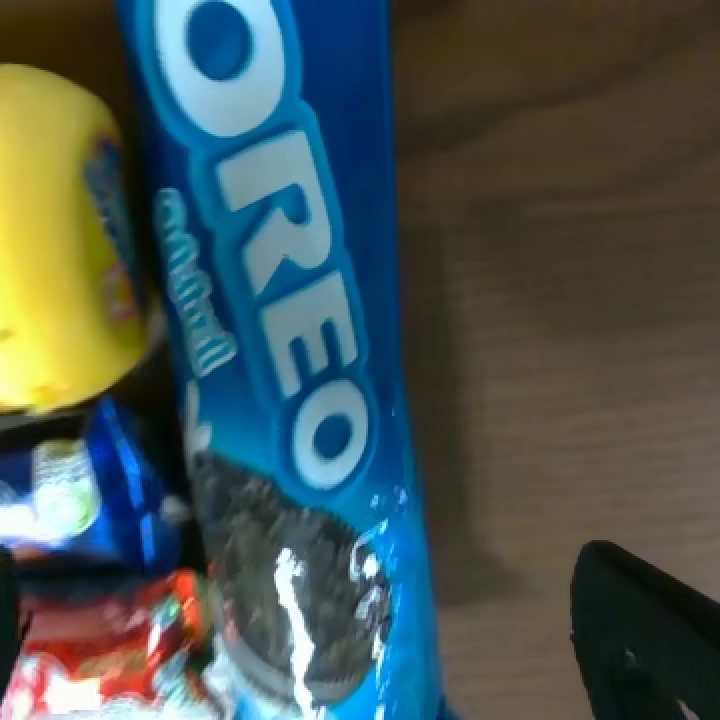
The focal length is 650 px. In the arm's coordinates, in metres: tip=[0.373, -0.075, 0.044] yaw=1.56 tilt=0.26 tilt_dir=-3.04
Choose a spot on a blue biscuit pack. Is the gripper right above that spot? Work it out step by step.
Blue biscuit pack: pixel (283, 301)
Spot straight below the gripper: (287, 554)
Offset right in the image ≈ -0.001 m
Offset up in the image ≈ 0.042 m
Image right, in the arm's axes = (cos(yaw), sin(yaw)) = (cos(1.56), sin(1.56)) = (0.011, 1.000)
Image up, in the arm's axes = (-sin(yaw), cos(yaw)) = (-1.000, 0.011)
Move = offset right · image right + offset up · image up = -0.001 · (0.011, 1.000) + 0.042 · (-1.000, 0.011) = (-0.042, -0.001) m
New position = tip + move = (0.373, -0.075) + (-0.042, -0.001) = (0.331, -0.076) m
Length of the move = √((-0.042)² + (-0.001)²) = 0.042 m
Lined up (within 0.02 m)? 0.042 ≥ 0.02, so no
